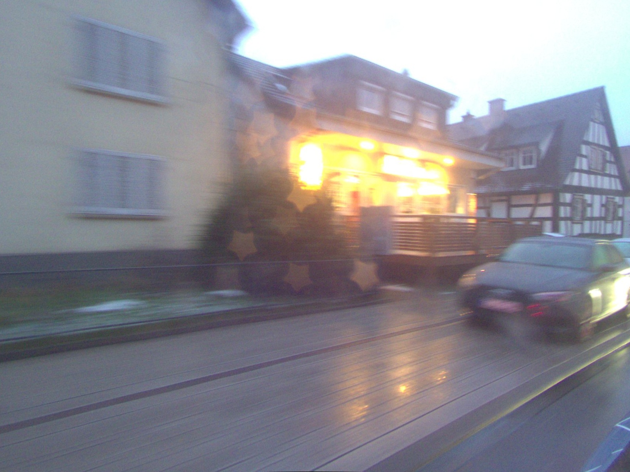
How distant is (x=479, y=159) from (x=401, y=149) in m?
3.77

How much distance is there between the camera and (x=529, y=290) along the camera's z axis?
5.45 metres

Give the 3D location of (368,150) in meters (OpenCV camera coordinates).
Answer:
(1.69, -2.58, 12.24)

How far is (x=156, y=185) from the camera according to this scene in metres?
8.49

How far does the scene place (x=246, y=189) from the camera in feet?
25.8

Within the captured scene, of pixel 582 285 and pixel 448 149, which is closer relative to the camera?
pixel 582 285

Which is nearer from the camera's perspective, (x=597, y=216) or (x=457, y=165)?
(x=457, y=165)

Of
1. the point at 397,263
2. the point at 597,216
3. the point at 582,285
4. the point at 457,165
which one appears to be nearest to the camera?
the point at 582,285

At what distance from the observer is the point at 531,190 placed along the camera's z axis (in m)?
19.3

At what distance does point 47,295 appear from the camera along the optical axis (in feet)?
20.4

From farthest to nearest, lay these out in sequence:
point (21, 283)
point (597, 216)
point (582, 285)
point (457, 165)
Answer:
point (597, 216) → point (457, 165) → point (21, 283) → point (582, 285)

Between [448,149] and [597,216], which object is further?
[597,216]

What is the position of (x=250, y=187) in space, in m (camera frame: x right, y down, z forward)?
(-1.27, -0.92, 7.70)

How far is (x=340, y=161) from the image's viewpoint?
38.0 feet

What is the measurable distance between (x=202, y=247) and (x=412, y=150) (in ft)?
25.1

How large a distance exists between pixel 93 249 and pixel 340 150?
6969 mm

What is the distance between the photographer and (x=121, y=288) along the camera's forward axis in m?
6.80

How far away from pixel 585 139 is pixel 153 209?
19.8 meters

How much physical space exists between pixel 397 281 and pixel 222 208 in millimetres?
5065

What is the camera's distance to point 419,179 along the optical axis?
546 inches

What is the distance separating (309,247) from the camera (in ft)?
24.5

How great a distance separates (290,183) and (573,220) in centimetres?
1706

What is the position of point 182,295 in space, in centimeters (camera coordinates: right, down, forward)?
(-226, 98, 665)
